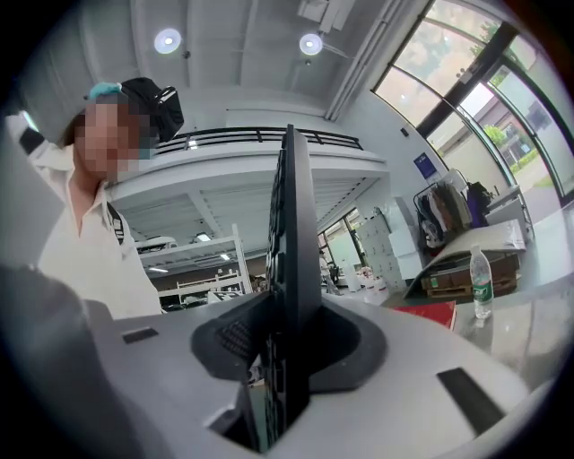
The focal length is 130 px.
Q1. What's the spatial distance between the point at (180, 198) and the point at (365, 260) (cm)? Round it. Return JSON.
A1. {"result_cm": 515}

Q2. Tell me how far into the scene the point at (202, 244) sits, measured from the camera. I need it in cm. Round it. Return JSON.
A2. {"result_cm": 128}

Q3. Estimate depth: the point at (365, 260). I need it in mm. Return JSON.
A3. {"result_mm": 4076}

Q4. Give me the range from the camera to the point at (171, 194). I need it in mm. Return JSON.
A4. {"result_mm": 1458}

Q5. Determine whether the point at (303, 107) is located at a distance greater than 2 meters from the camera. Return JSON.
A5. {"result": true}

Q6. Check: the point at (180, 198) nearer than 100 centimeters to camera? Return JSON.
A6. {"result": false}

